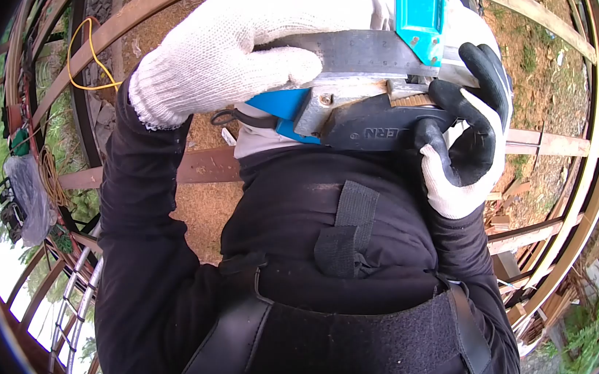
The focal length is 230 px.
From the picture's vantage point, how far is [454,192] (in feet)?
0.489

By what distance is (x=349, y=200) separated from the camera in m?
0.207

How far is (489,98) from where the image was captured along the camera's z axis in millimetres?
113

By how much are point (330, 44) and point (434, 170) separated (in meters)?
0.124

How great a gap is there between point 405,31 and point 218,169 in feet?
1.695

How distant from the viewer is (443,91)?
0.403ft

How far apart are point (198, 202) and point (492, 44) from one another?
208.7 cm

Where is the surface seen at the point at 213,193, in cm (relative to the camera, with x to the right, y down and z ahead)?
(-71.4, 5.6, 175.8)

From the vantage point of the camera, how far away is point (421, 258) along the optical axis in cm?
21.3

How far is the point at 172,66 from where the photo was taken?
0.352 ft

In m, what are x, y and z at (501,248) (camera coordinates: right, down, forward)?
(0.966, 0.319, 0.726)

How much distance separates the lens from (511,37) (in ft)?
2.506

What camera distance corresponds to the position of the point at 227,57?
4.48 inches

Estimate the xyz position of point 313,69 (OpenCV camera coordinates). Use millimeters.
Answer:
(9, -89, 154)

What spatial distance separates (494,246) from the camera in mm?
721
